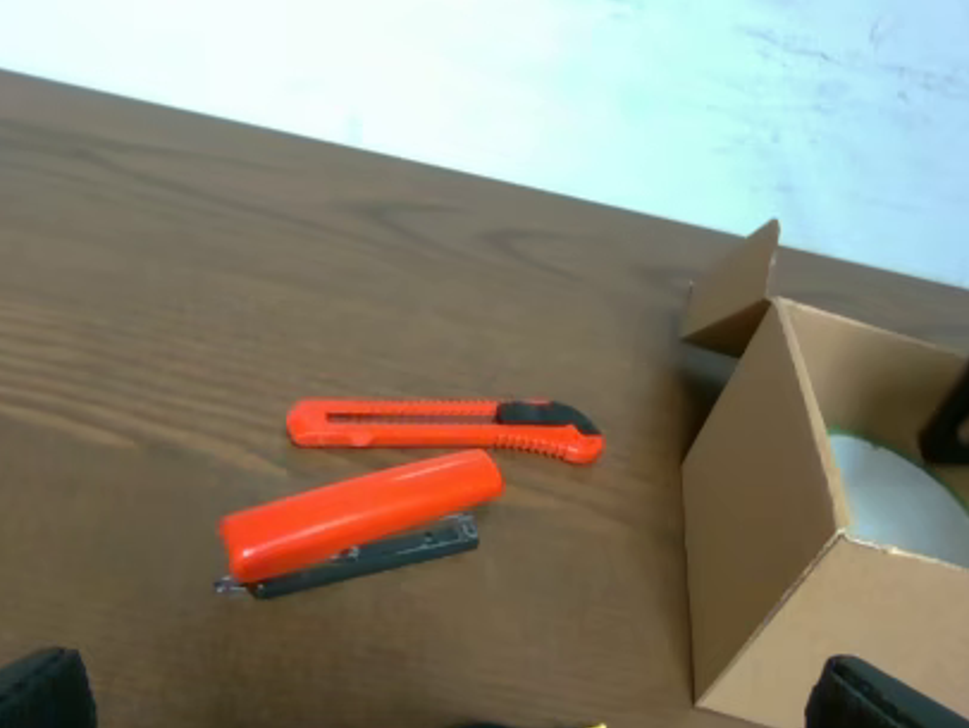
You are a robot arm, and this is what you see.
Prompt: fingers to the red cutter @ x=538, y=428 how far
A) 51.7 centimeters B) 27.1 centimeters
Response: B

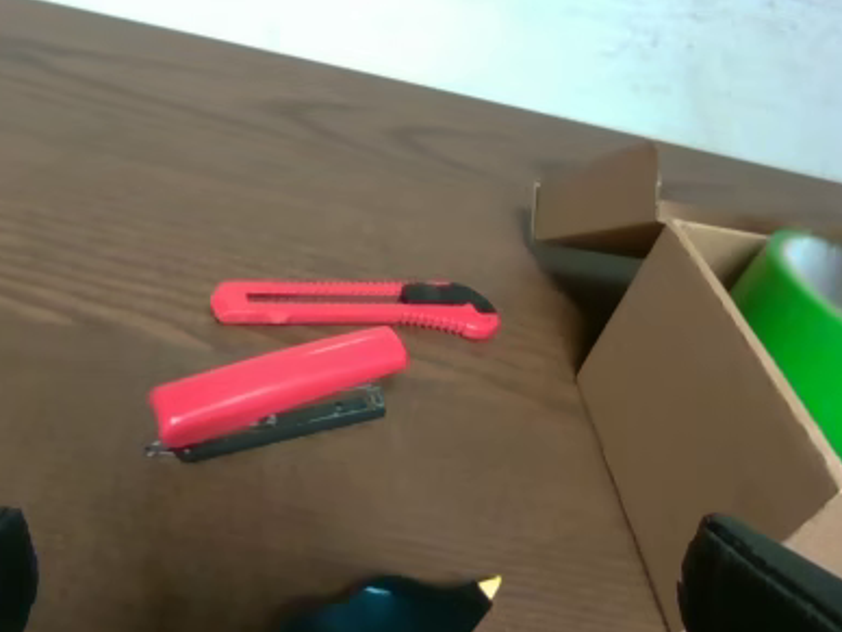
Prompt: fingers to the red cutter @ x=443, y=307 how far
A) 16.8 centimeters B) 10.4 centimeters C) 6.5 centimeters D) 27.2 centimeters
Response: D

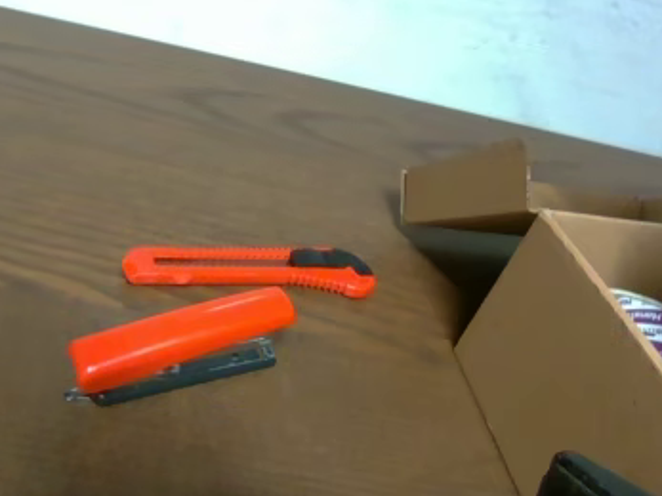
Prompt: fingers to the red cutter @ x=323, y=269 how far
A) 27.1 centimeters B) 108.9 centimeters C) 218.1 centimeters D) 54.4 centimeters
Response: A

